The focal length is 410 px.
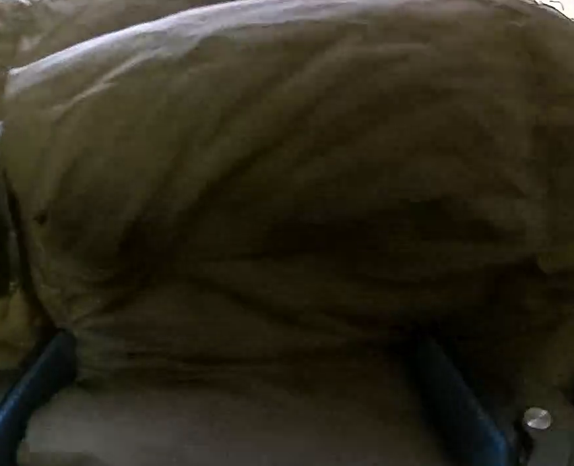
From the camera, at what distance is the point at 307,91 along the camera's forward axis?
79mm

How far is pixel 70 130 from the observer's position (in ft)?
0.26

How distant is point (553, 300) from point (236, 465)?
0.304 feet

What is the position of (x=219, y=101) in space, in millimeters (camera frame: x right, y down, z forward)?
(-13, -27, 79)

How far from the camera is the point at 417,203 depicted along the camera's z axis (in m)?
0.09

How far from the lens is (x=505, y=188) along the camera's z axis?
0.09 m

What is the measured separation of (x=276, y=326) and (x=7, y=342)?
0.07 m

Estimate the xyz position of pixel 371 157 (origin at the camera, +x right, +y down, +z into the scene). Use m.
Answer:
(0.018, -0.016, 0.084)

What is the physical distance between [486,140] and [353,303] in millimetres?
50

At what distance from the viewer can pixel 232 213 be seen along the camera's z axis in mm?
85

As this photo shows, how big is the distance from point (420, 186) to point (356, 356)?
0.144 ft

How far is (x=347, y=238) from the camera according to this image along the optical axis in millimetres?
89

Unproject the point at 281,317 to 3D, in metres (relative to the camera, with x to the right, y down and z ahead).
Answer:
(-0.001, 0.019, 0.091)

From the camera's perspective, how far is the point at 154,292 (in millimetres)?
89

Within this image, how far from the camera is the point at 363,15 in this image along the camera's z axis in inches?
3.20

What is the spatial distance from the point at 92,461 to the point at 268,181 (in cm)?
7.2

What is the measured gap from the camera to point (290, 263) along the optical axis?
9.0 cm

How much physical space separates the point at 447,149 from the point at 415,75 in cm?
1.8
